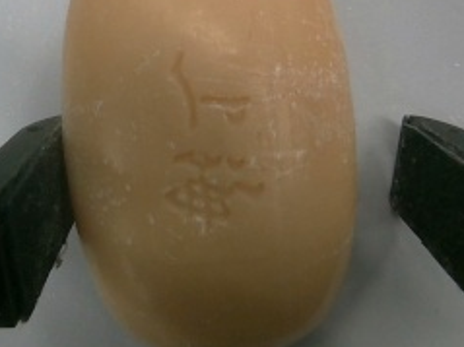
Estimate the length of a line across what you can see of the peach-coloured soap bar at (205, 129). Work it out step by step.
Real size ~ 4.8 cm
Edges: (65, 129), (352, 129)
Size in pixels = 352 - 65 = 287 px
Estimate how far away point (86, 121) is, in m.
0.068
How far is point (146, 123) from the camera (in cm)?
6.4
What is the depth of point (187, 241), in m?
0.065
